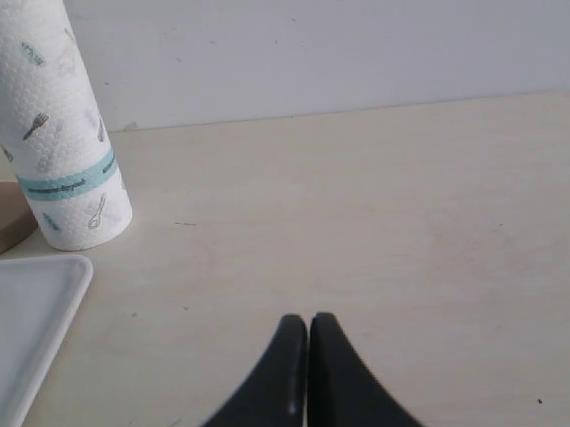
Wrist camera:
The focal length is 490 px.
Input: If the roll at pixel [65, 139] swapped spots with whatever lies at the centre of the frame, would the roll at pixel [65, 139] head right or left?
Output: right
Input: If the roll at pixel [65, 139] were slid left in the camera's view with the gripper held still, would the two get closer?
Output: no
